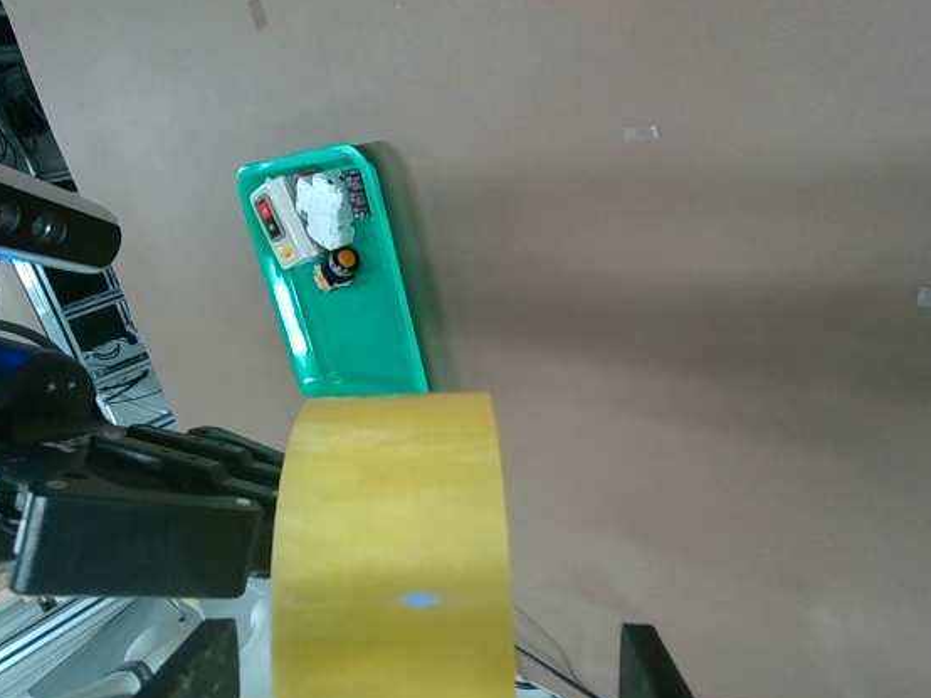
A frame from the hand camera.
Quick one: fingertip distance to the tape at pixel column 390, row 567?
32 millimetres
